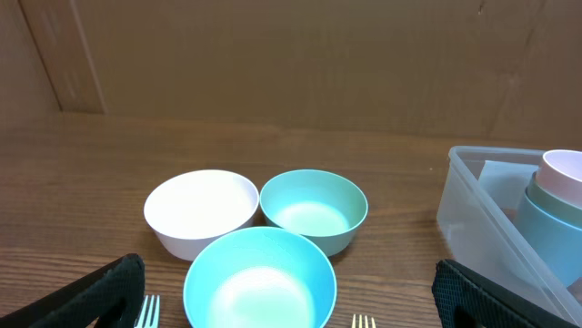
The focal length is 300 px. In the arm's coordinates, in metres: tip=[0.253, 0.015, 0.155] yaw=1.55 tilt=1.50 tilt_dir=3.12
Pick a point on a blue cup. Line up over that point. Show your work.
Blue cup: pixel (552, 236)
Where the gripper would land: below the picture
Error right in the picture ≈ 0.236 m
Error up in the picture ≈ 0.127 m
Picture right, in the arm's axes = (cos(yaw), sin(yaw)) = (cos(1.55), sin(1.55)) = (0.021, 1.000)
Picture up, in the arm's axes = (-sin(yaw), cos(yaw)) = (-1.000, 0.021)
Move = error right × picture right + error up × picture up = 0.236 × (0.021, 1.000) + 0.127 × (-1.000, 0.021) = (-0.122, 0.239) m
Target = tip + move = (0.253, 0.015) + (-0.122, 0.239) = (0.131, 0.254) m
Length of the move = √((-0.122)² + 0.239²) = 0.268 m
Lined up to begin with (within 0.02 m)? 0.268 ≥ 0.02, so no
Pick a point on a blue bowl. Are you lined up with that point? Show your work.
Blue bowl: pixel (259, 283)
Where the gripper would land: below the picture
Error right in the picture ≈ -0.020 m
Error up in the picture ≈ 0.120 m
Picture right, in the arm's axes = (cos(yaw), sin(yaw)) = (cos(1.55), sin(1.55)) = (0.021, 1.000)
Picture up, in the arm's axes = (-sin(yaw), cos(yaw)) = (-1.000, 0.021)
Move = error right × picture right + error up × picture up = -0.020 × (0.021, 1.000) + 0.120 × (-1.000, 0.021) = (-0.120, -0.017) m
Target = tip + move = (0.253, 0.015) + (-0.120, -0.017) = (0.133, -0.002) m
Length of the move = √((-0.120)² + (-0.017)²) = 0.121 m
Lined up (within 0.02 m)? 0.121 ≥ 0.02, so no
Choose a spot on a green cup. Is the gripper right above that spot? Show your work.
Green cup: pixel (314, 203)
Where the gripper would land: below the picture
Error right in the picture ≈ 0.038 m
Error up in the picture ≈ 0.244 m
Picture right, in the arm's axes = (cos(yaw), sin(yaw)) = (cos(1.55), sin(1.55)) = (0.021, 1.000)
Picture up, in the arm's axes = (-sin(yaw), cos(yaw)) = (-1.000, 0.021)
Move = error right × picture right + error up × picture up = 0.038 × (0.021, 1.000) + 0.244 × (-1.000, 0.021) = (-0.243, 0.043) m
Target = tip + move = (0.253, 0.015) + (-0.243, 0.043) = (0.010, 0.058) m
Length of the move = √((-0.243)² + 0.043²) = 0.247 m
Lined up (within 0.02 m)? 0.247 ≥ 0.02, so no
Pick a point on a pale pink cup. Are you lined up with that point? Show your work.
Pale pink cup: pixel (558, 176)
Where the gripper would land: below the picture
Error right in the picture ≈ 0.227 m
Error up in the picture ≈ 0.143 m
Picture right, in the arm's axes = (cos(yaw), sin(yaw)) = (cos(1.55), sin(1.55)) = (0.021, 1.000)
Picture up, in the arm's axes = (-sin(yaw), cos(yaw)) = (-1.000, 0.021)
Move = error right × picture right + error up × picture up = 0.227 × (0.021, 1.000) + 0.143 × (-1.000, 0.021) = (-0.138, 0.230) m
Target = tip + move = (0.253, 0.015) + (-0.138, 0.230) = (0.115, 0.245) m
Length of the move = √((-0.138)² + 0.230²) = 0.268 m
Lined up (within 0.02 m)? 0.268 ≥ 0.02, so no
